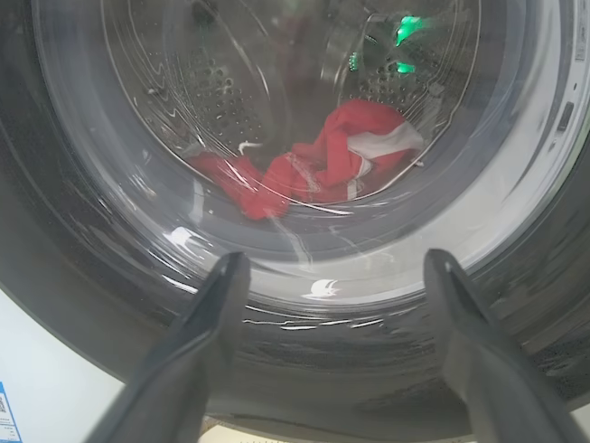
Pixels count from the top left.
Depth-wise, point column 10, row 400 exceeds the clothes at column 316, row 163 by 0.060 m.
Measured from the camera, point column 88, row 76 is 0.302 m away.
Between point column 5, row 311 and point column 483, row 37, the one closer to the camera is point column 483, row 37.
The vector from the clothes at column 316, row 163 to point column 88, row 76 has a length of 0.183 m.
